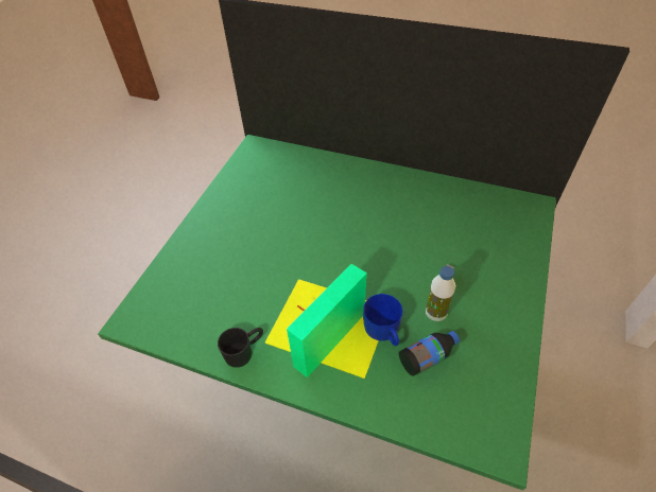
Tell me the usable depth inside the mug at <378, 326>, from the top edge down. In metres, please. 0.069 meters.
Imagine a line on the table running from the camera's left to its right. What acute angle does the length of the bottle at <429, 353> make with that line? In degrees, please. 29 degrees.
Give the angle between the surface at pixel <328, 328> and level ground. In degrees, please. 90 degrees.
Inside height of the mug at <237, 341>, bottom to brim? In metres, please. 0.062 meters.
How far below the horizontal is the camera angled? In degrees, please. 50 degrees.
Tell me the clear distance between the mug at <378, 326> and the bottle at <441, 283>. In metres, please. 0.073 meters.
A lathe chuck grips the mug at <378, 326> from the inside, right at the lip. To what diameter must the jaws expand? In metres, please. 0.088 meters.
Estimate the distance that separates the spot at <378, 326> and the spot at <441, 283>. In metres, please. 0.169 meters.
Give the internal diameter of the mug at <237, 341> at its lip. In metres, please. 0.066 meters.
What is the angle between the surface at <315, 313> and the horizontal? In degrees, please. 0 degrees.
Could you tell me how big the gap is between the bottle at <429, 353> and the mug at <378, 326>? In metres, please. 0.015 meters.
